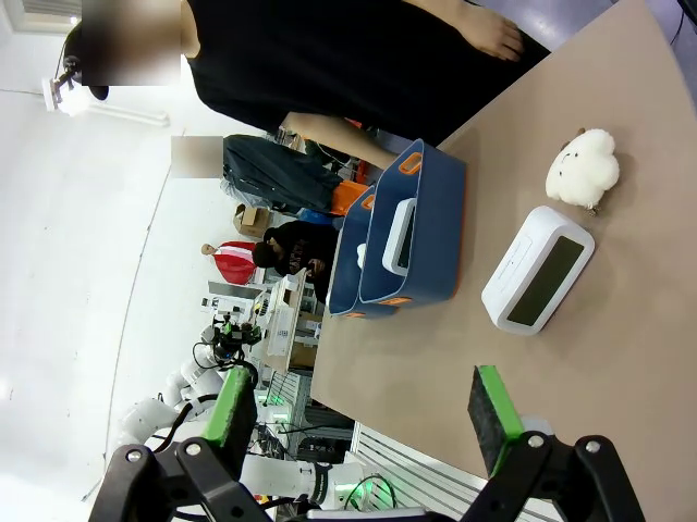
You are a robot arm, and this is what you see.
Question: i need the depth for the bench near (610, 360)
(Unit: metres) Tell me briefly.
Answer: Along the camera's viewing axis, the bench near (610, 360) is 0.311 m out.

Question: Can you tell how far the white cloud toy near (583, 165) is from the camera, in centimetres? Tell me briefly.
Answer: The white cloud toy near (583, 165) appears at a camera distance of 34.5 cm.

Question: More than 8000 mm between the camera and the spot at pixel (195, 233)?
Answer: No

